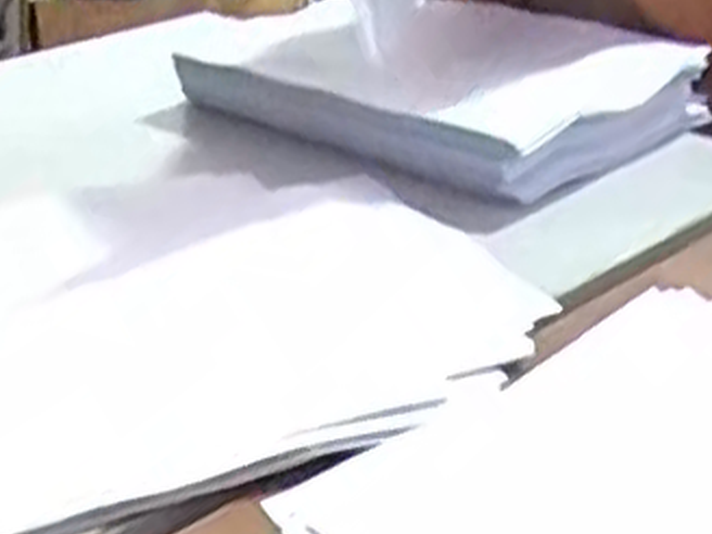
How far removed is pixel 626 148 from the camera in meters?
0.844

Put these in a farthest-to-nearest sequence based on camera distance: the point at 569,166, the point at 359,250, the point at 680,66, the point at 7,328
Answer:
the point at 680,66, the point at 569,166, the point at 359,250, the point at 7,328

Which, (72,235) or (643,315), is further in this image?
(72,235)

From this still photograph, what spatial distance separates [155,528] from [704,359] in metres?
0.249

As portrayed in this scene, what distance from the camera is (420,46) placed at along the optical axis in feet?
3.185

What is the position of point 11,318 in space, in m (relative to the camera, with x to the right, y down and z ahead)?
(-0.182, 0.027, 0.642)

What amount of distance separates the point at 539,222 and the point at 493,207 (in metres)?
0.029

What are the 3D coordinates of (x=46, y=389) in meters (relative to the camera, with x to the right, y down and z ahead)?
(-0.164, 0.065, 0.646)

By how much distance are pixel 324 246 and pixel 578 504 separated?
22.7 centimetres

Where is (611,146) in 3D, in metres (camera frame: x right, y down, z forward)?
(0.166, -0.079, 0.828)

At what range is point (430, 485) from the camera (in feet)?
1.765

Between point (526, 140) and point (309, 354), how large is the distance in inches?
7.58

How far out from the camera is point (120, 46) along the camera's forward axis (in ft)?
3.483

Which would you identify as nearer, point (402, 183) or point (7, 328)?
point (7, 328)

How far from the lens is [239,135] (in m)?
0.890

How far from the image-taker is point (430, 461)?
53.8 cm

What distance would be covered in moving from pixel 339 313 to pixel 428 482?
0.185m

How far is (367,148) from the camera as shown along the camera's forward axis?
807mm

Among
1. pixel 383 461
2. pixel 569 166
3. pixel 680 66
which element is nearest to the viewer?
pixel 383 461

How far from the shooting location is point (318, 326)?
0.709 m

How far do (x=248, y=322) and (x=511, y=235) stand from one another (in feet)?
0.554

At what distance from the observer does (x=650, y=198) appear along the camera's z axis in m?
0.862
